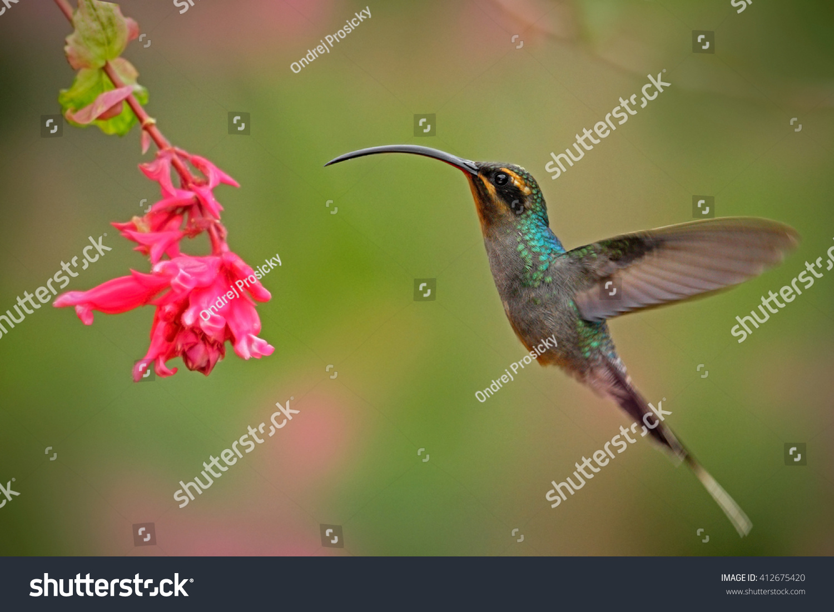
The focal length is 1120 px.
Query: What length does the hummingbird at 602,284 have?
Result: 15.0cm.
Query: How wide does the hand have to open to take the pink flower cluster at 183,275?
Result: 5.1cm.
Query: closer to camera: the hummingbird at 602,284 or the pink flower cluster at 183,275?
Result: The pink flower cluster.
